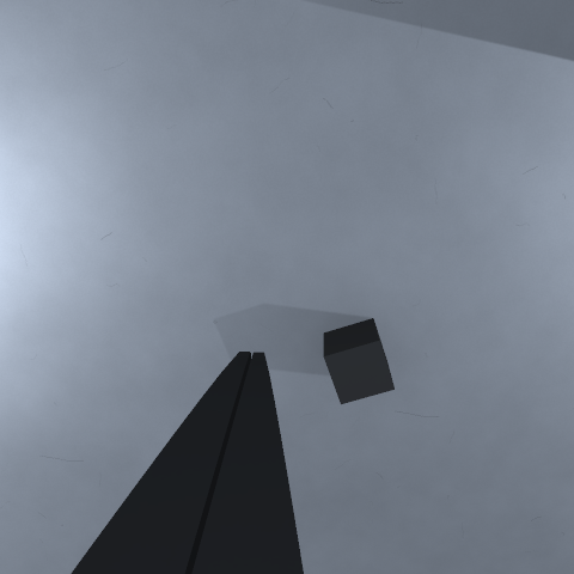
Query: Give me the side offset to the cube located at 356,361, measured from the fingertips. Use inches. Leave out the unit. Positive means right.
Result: 1.5
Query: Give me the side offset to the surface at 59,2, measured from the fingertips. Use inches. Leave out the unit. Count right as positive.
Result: -3.9
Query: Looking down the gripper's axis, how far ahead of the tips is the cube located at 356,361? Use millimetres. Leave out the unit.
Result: 108
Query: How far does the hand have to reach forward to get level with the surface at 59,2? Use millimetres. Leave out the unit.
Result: 147
